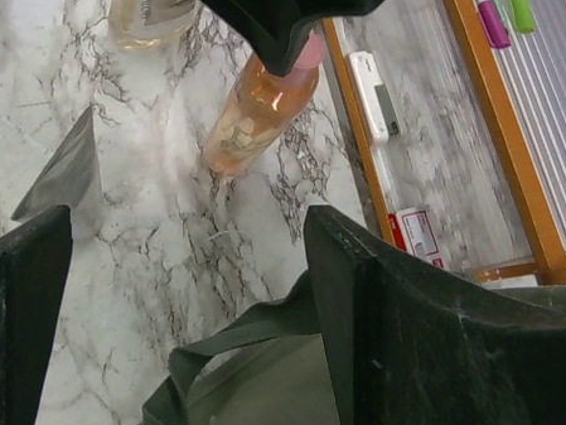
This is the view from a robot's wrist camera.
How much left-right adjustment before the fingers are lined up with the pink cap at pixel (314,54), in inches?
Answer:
2.9 inches right
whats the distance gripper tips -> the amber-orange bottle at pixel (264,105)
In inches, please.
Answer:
approx. 7.8 inches
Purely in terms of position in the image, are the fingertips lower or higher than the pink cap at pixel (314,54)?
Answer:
lower
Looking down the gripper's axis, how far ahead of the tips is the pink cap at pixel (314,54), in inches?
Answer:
approx. 6.4 inches
